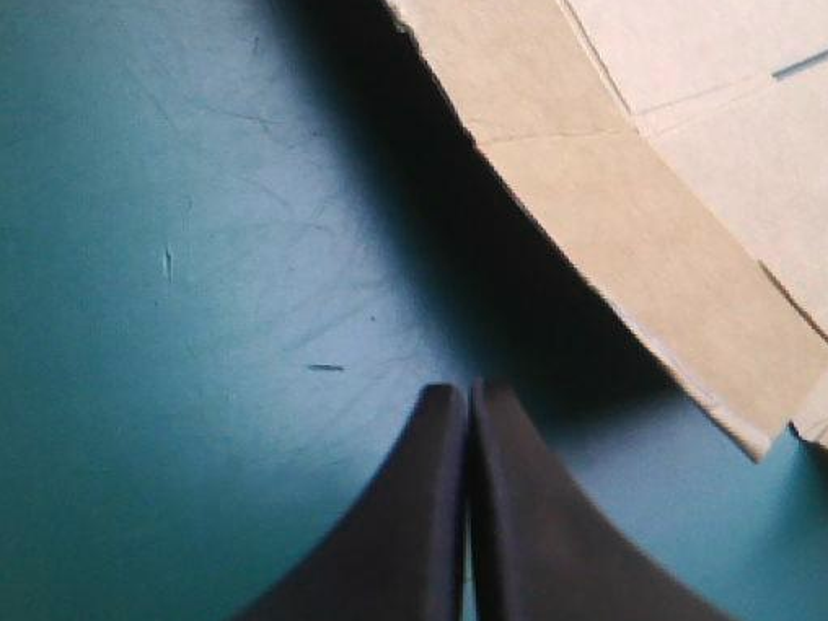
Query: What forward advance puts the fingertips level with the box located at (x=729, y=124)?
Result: Roughly 0.163m
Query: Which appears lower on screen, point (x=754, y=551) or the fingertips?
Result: Point (x=754, y=551)
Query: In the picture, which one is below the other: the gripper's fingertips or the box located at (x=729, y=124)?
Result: The gripper's fingertips
